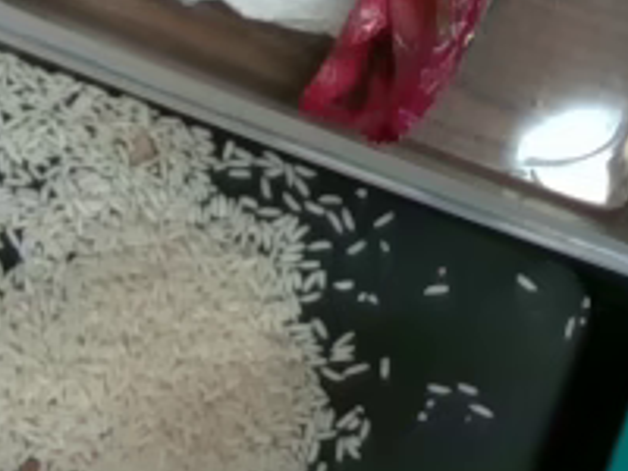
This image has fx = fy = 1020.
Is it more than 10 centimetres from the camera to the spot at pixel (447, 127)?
yes

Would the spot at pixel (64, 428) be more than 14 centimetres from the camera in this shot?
yes

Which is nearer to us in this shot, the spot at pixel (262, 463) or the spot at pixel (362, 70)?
the spot at pixel (362, 70)

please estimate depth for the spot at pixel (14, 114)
31.1 centimetres

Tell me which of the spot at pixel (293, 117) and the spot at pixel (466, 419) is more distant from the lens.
the spot at pixel (466, 419)

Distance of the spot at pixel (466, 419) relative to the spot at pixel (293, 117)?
12.1 centimetres

